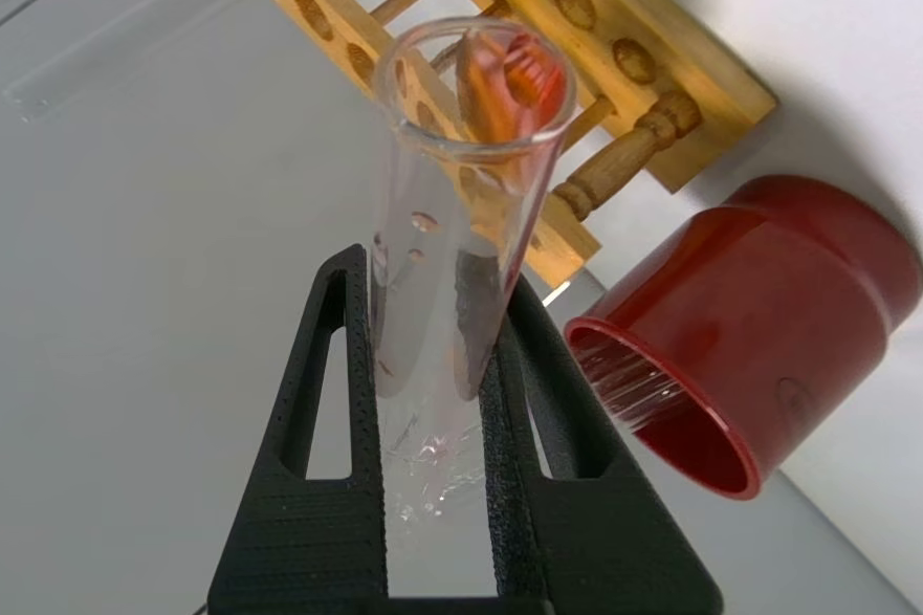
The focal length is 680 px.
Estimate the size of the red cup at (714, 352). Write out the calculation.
Actual span: about 11.2 cm
Edge pixels: (637, 436), (856, 199)
Apparent span = sqrt((856 - 637)^2 + (436 - 199)^2) = 323 px
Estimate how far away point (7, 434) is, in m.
0.425
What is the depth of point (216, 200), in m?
0.446
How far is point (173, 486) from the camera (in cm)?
41.5
